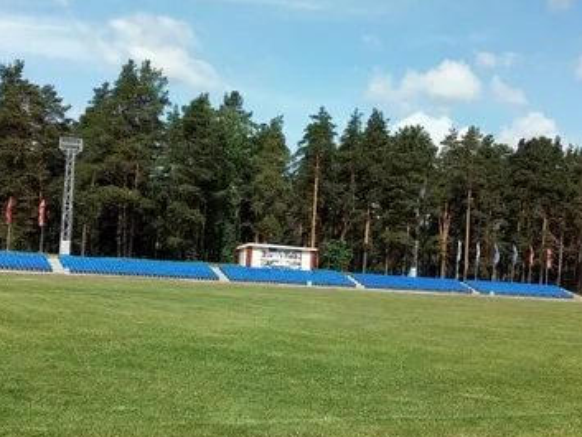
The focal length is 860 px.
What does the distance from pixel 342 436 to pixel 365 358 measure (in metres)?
7.82

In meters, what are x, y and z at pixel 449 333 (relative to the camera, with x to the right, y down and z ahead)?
(5.14, 3.76, 27.94)

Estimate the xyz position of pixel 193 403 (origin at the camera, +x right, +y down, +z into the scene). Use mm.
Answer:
(-1494, 2839, 13069)

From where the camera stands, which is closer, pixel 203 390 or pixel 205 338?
pixel 203 390

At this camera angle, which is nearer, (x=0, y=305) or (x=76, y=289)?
(x=0, y=305)

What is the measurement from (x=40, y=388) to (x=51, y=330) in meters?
7.60

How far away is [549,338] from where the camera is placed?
94.6 feet

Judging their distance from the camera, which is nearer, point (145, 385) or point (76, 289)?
point (145, 385)

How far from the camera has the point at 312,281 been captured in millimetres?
76084

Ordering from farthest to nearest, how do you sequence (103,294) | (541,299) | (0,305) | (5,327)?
(541,299) → (103,294) → (0,305) → (5,327)

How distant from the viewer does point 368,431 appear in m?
12.1

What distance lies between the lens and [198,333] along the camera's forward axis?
72.9ft

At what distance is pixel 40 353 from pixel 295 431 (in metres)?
7.06

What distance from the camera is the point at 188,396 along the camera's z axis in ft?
44.5

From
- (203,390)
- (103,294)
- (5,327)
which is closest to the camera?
(203,390)

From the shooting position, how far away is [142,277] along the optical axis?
2630 inches

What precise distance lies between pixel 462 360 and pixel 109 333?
853cm

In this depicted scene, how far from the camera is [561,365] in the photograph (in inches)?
833

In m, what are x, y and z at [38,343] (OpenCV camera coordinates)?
(-5.37, 2.67, 18.10)

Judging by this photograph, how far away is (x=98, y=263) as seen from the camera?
2776 inches

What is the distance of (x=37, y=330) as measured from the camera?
20433mm

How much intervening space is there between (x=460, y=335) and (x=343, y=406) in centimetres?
1463

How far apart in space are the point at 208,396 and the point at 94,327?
9107 millimetres
